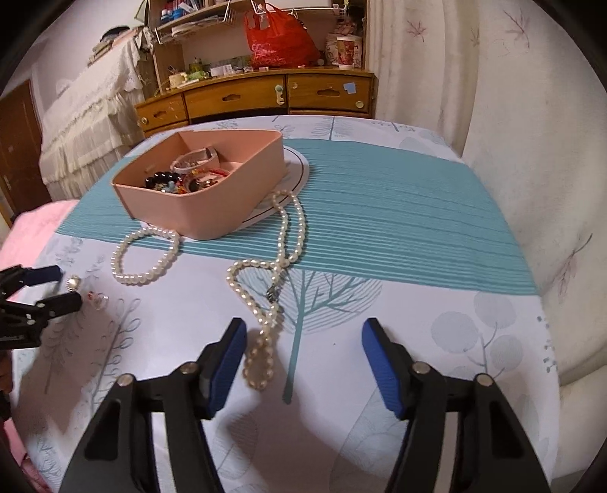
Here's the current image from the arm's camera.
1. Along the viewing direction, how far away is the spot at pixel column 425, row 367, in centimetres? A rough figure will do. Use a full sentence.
From where the picture was taken, the spot at pixel column 425, row 367 is about 7 cm away.
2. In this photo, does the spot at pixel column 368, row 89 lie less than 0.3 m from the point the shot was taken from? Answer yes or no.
No
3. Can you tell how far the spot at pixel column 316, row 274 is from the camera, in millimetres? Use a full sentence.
From the lens, the spot at pixel column 316, row 274 is about 153 mm away.
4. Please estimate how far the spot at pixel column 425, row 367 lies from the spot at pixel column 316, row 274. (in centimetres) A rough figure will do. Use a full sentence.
The real-world distance between the spot at pixel column 425, row 367 and the spot at pixel column 316, row 274 is approximately 10 cm.
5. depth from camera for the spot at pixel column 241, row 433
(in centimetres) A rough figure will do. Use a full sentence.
The spot at pixel column 241, row 433 sits 9 cm from the camera.
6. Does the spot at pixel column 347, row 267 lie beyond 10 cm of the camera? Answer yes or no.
Yes
